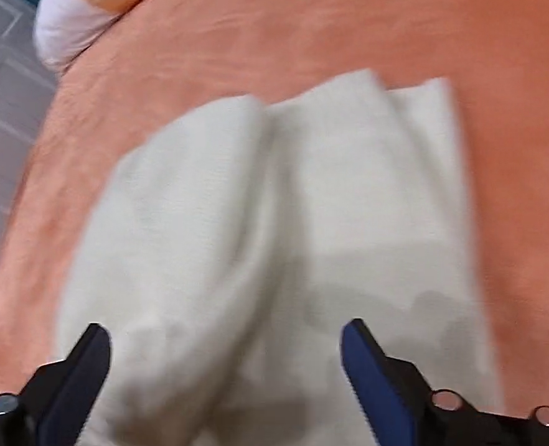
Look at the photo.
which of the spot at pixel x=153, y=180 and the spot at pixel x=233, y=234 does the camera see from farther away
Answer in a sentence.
That's the spot at pixel x=153, y=180.
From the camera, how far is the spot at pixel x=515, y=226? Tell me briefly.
164 millimetres from the camera.
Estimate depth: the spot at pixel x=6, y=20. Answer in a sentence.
It's 1468 millimetres away.
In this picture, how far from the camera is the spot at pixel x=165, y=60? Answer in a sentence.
Its depth is about 527 millimetres.
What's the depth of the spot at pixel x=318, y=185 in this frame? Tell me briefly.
209 millimetres.
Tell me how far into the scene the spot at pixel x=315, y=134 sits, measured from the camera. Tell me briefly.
229 millimetres, roughly.
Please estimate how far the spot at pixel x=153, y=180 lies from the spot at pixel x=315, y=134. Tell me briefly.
~108 millimetres
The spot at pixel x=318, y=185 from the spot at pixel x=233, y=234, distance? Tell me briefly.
About 54 millimetres.
